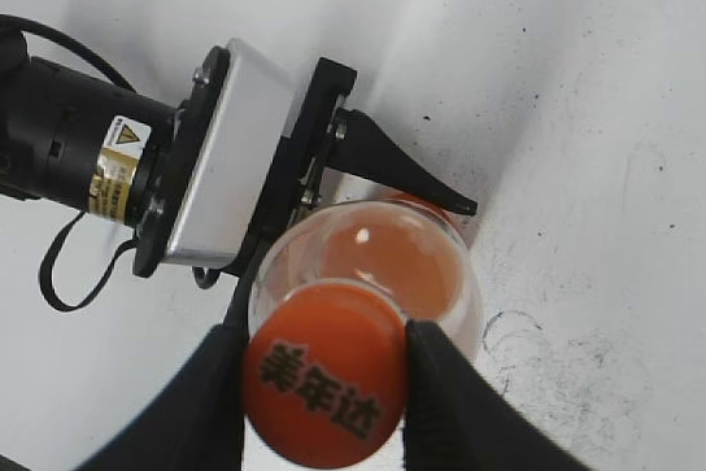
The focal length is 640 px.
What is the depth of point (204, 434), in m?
0.083
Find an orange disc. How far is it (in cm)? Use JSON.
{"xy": [325, 370], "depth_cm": 10.8}
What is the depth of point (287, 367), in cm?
10.8
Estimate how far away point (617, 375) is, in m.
0.325
